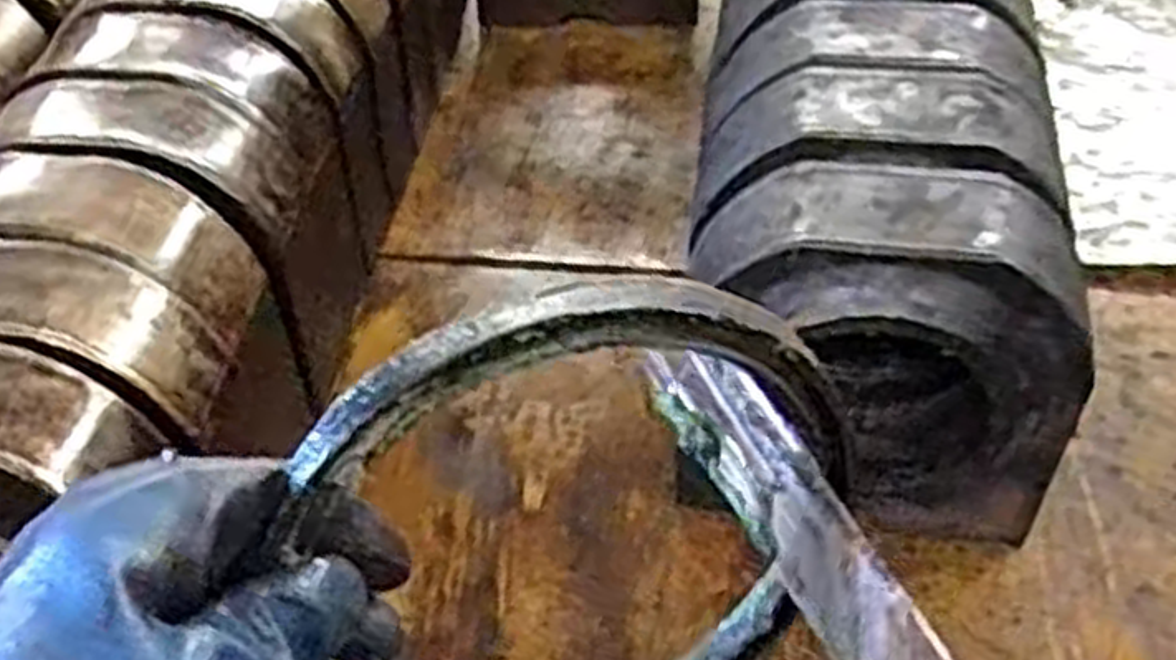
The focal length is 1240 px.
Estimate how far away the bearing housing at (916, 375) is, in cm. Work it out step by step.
Endpoints: (692, 272), (1083, 272)
True size ≈ 29.3 cm
Size in the image = 1083 - 692 = 391 px
Distance = focal length · true size / size in the image = 1240 · 29.3 / 391 = 92.9 cm
